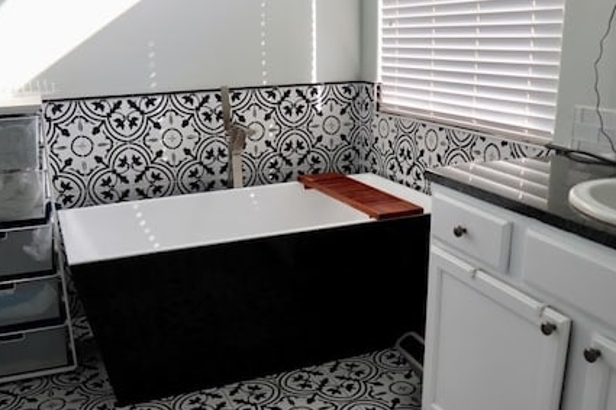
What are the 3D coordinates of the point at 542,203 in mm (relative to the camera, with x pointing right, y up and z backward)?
(579, 3, -1611)

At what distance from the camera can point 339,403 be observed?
249 cm

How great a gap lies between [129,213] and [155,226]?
139 mm

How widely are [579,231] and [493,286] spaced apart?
1.20ft

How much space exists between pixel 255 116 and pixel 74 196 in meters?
0.96

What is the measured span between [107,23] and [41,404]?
1676mm

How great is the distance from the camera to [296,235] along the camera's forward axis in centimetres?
250

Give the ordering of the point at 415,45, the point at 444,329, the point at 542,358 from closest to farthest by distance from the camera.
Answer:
the point at 542,358 → the point at 444,329 → the point at 415,45

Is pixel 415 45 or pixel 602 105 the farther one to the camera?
pixel 415 45

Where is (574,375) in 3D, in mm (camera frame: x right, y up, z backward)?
(630, -405, -1523)

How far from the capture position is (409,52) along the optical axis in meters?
3.10

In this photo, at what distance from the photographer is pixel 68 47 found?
2906 millimetres

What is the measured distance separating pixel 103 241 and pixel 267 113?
104cm

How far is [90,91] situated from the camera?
9.69ft

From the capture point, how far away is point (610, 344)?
1.41 m

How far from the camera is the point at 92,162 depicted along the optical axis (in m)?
2.99

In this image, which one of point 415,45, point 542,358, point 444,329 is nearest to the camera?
point 542,358

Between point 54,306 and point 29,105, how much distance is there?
2.71ft

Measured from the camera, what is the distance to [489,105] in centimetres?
259

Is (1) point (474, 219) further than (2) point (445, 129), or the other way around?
(2) point (445, 129)

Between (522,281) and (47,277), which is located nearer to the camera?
(522,281)

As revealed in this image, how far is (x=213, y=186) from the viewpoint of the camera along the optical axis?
3292 mm

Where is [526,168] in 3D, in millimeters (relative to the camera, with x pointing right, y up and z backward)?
(671, 110, -2011)
